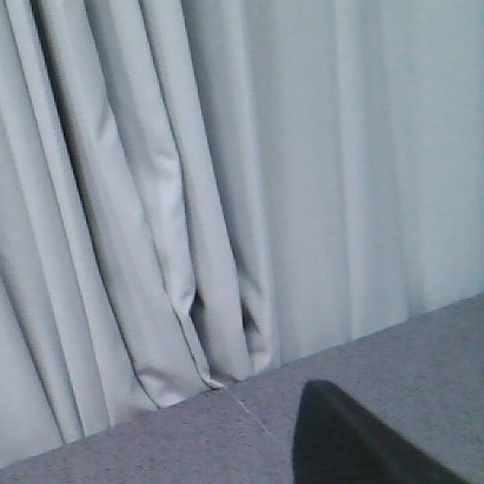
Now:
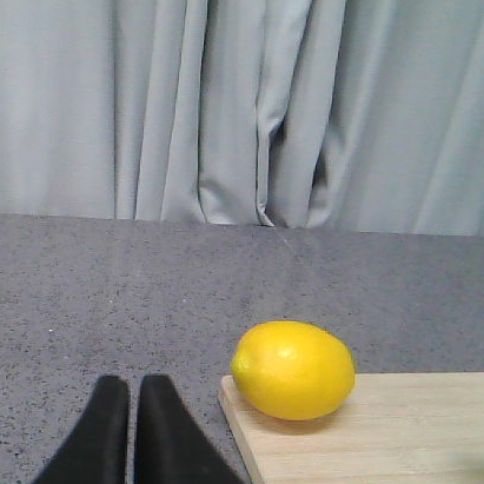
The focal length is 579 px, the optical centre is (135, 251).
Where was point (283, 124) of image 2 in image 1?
[197, 295]
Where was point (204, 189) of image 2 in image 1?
[144, 376]
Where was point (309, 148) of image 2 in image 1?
[230, 307]
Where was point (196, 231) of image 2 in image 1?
[151, 428]
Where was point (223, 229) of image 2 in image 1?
[177, 412]
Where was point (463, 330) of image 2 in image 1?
hidden
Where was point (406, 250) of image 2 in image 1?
[357, 367]
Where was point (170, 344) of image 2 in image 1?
out of view
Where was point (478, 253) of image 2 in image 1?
[421, 343]
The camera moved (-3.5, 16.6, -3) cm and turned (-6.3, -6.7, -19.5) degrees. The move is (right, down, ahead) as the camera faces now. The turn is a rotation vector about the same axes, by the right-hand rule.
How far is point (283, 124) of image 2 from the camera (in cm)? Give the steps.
Same point in image 1: (197, 295)
Lens distortion: small
With the camera's turn undone = (197, 295) rotated by (6.3, 6.7, 19.5) degrees = (257, 263)
Parallax in y = 263 - 124 = 139 px
Pixels from centre = 263 - 251 = 12 px
Depth = (focal length * move down - pixels from centre * move ahead) / parallax = (579 * 16.6 - 12 * (-3)) / 139 = (9611.4 - (-36)) / 139 = 9647.4 / 139 = 69.4 cm
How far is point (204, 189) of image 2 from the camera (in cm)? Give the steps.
Same point in image 1: (144, 376)
Lens distortion: small
With the camera's turn undone = (144, 376) rotated by (6.3, 6.7, 19.5) degrees = (179, 319)
Parallax in y = 319 - 189 = 130 px
Pixels from centre = 319 - 251 = 68 px
Depth = (focal length * move down - pixels from centre * move ahead) / parallax = (579 * 16.6 - 68 * (-3)) / 130 = (9611.4 - (-204)) / 130 = 9815.4 / 130 = 75.5 cm
